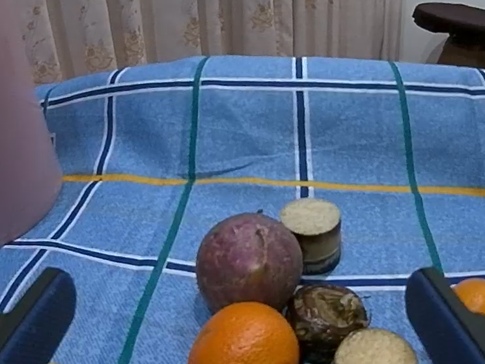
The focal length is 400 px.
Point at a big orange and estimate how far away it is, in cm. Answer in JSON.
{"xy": [244, 357], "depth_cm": 12.5}
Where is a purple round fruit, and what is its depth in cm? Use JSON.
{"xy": [248, 257], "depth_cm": 16.1}
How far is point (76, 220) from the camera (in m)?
0.252
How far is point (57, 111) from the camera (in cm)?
33.5
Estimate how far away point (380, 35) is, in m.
2.115
